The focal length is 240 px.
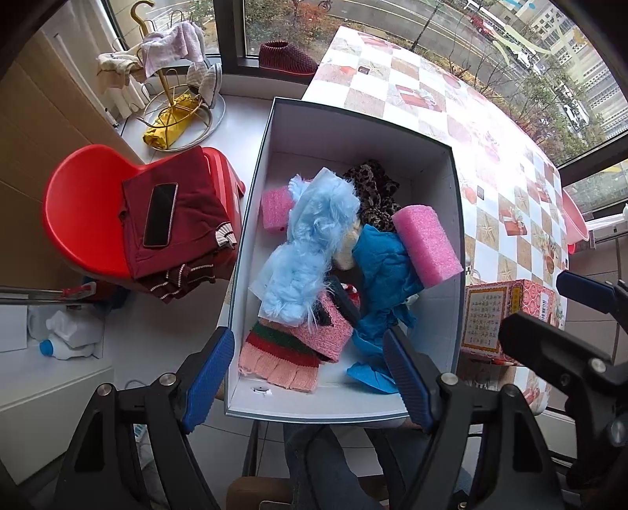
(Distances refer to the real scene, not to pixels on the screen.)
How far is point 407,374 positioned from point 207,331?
0.803 meters

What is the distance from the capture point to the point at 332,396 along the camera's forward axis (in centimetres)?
21.8

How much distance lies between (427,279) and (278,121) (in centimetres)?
21.4

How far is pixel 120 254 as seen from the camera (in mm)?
428

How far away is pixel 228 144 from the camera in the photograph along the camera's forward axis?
0.856 m

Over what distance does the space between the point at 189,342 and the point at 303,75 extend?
109.1 centimetres

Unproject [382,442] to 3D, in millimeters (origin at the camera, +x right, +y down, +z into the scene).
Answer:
(159, 373, 398)

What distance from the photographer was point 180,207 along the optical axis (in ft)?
1.618

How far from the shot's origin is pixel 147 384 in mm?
695

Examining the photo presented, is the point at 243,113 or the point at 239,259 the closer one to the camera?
the point at 239,259

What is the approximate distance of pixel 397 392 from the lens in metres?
0.226

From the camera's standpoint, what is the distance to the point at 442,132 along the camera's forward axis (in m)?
0.335

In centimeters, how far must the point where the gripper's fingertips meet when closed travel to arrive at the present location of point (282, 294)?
6.6

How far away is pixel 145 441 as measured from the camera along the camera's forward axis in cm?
64.1

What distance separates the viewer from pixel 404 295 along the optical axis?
201 millimetres

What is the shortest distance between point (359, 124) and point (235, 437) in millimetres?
987

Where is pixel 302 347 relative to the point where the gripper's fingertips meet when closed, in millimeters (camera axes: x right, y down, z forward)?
(-6, 47, 106)

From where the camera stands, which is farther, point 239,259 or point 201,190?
point 201,190

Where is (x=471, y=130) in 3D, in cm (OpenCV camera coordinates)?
(33.9, -28.4, 35.2)

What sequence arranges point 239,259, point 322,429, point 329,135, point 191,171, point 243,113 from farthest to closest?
1. point 243,113
2. point 191,171
3. point 322,429
4. point 329,135
5. point 239,259

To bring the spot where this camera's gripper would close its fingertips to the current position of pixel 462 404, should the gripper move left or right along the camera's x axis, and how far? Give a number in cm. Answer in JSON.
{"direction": "right", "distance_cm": 5.0}

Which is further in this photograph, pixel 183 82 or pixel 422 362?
pixel 183 82

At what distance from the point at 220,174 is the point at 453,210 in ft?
1.658

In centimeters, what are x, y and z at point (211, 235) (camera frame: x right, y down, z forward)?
(-20.4, -6.9, 48.1)

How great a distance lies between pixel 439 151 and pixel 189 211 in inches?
19.63

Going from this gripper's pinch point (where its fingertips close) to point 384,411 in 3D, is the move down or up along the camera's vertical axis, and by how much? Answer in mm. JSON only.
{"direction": "down", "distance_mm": 93}

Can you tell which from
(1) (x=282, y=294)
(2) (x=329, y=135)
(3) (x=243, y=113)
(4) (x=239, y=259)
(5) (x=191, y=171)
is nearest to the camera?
(4) (x=239, y=259)
